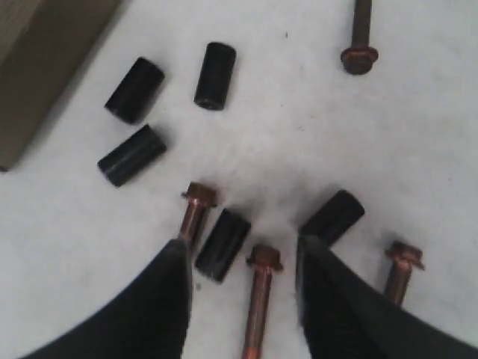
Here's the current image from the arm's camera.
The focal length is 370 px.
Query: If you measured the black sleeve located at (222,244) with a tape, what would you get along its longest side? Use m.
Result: 0.035
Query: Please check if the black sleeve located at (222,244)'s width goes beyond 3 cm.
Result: no
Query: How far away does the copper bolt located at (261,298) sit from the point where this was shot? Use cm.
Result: 19.0
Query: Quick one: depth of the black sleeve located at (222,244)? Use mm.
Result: 187
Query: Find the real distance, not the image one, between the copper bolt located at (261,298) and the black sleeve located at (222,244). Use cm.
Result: 3.4
